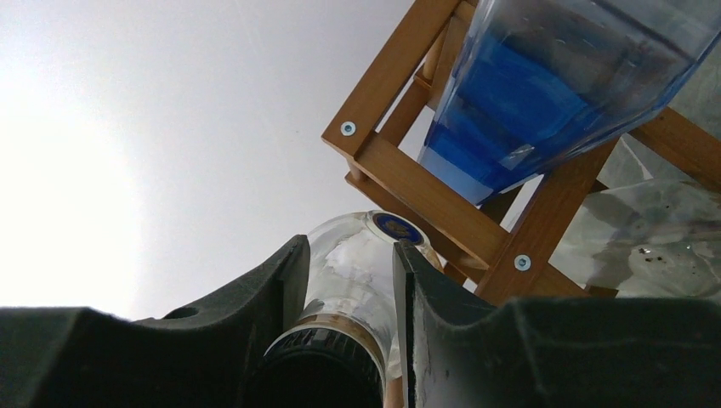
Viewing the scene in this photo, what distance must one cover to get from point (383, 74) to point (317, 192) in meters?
0.26

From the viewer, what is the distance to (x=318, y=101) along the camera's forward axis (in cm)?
33.1

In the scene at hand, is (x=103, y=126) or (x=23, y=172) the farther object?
(x=23, y=172)

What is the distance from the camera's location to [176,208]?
434 mm

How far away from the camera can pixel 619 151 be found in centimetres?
30.6

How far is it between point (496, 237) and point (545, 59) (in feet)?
0.31

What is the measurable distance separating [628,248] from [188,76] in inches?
13.05

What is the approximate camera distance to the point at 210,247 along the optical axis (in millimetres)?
504

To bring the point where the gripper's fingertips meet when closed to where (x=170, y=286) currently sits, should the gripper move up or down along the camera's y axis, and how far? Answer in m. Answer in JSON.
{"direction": "down", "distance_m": 0.108}

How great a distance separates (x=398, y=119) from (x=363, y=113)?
0.12 meters

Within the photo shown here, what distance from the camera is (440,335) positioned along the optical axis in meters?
0.06

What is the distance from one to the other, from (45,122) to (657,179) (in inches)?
18.53

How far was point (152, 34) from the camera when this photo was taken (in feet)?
0.89

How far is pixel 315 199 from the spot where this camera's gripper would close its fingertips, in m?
0.30

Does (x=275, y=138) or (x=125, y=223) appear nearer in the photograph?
(x=275, y=138)

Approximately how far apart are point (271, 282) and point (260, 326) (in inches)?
0.65

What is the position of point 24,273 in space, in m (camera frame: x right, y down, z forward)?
(-0.461, 0.095, 0.490)

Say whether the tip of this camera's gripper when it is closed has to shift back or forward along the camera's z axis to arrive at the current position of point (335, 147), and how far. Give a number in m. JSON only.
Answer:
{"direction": "forward", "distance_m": 0.035}

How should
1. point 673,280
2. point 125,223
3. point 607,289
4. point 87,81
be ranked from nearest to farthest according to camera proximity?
point 673,280
point 607,289
point 87,81
point 125,223

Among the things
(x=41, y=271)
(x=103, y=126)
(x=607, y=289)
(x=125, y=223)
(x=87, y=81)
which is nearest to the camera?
(x=607, y=289)

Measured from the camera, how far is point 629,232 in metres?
0.20

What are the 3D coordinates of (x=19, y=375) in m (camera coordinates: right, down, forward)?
(-0.029, 0.014, 0.031)

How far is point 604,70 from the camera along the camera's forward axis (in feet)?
0.32

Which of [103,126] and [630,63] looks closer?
[630,63]

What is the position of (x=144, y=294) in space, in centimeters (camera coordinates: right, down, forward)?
(-34.1, 14.1, 56.0)

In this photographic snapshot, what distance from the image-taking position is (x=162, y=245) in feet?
1.59

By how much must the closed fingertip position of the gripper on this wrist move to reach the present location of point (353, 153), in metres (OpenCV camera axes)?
(-0.001, -0.043, 0.033)
